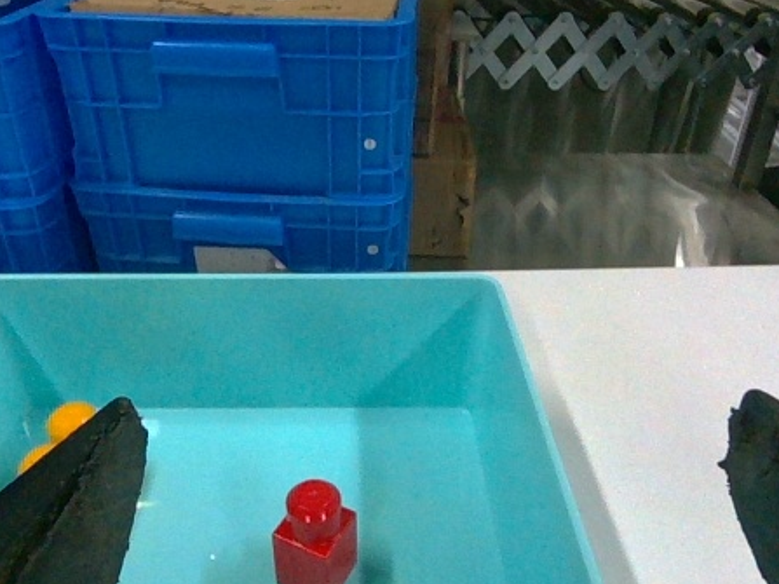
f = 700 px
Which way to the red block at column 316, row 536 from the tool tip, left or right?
left
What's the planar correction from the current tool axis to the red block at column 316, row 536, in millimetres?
left: 35; down: 208
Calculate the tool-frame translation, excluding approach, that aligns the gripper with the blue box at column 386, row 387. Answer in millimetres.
left: 1; down: 234
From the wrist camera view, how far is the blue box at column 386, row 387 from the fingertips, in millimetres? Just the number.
357
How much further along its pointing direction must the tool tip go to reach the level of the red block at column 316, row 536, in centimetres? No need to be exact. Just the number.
14
